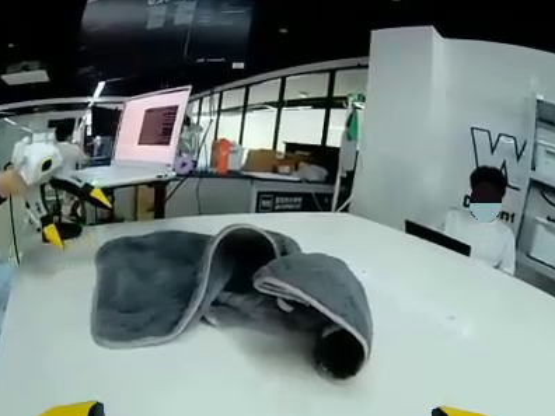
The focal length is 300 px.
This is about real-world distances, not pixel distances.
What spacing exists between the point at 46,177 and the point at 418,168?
2.619 m

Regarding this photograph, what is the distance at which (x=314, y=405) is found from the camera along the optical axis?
0.713ft

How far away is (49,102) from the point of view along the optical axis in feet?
15.730

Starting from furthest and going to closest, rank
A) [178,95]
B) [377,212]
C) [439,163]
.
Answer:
1. [377,212]
2. [439,163]
3. [178,95]

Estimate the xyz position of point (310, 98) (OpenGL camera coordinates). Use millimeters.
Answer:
(496, 1681, -4268)

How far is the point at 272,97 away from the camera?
491.9 cm

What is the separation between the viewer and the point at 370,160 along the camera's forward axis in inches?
109.68

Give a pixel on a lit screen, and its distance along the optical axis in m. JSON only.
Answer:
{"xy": [154, 123], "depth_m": 0.791}

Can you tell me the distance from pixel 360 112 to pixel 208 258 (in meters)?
3.011

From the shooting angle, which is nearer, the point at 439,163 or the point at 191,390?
the point at 191,390

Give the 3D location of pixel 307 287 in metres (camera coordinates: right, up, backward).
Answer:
(0.028, -0.073, -0.264)

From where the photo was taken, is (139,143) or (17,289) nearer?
(17,289)

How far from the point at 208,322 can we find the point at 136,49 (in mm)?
799

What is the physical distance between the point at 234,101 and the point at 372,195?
3986 mm

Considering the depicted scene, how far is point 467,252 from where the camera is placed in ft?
3.093

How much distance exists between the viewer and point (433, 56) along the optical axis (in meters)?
2.225

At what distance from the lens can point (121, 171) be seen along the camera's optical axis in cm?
73.8

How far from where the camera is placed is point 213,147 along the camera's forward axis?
2580 millimetres
